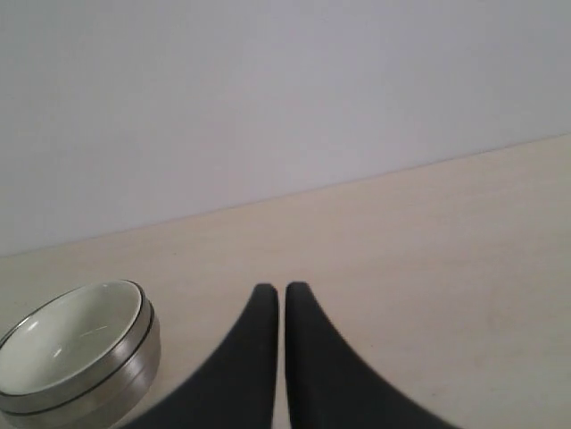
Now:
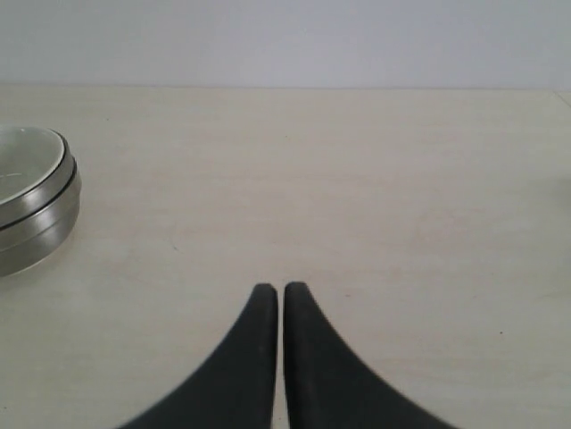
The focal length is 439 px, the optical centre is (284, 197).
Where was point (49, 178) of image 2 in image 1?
[132, 327]
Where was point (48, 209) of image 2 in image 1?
[135, 357]
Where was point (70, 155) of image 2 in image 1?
[146, 300]
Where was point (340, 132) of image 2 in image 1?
[388, 220]
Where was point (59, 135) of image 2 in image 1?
[135, 284]
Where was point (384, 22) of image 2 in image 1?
[405, 110]
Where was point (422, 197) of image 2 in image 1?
[486, 270]
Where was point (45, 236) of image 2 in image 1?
[135, 384]
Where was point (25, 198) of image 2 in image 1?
[115, 352]
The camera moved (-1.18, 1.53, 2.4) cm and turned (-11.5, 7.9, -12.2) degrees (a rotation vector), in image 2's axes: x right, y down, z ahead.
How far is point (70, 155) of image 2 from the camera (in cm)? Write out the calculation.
Same point in image 1: (146, 300)
Lens distortion: small
Without the rotation = (146, 300) rotated by (11.5, -7.9, 12.2) degrees = (70, 175)
Parallax in y = 175 - 155 = 20 px
Pixels from centre = 175 - 197 = -22 px
Depth = (focal length · move down - pixels from centre · move ahead) / parallax = (439 · 1.53 - (-22) · 2.4) / 20 = (671.67 - (-52.8)) / 20 = 724.47 / 20 = 36.2 cm
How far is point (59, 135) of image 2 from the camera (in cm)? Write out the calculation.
Same point in image 1: (135, 284)
Lens distortion: small
Without the rotation = (135, 284) rotated by (11.5, -7.9, 12.2) degrees = (60, 156)
Parallax in y = 156 - 135 = 21 px
Pixels from centre = 156 - 197 = -41 px
Depth = (focal length · move down - pixels from centre · move ahead) / parallax = (439 · 1.53 - (-41) · 2.4) / 21 = (671.67 - (-98.4)) / 21 = 770.07 / 21 = 36.7 cm
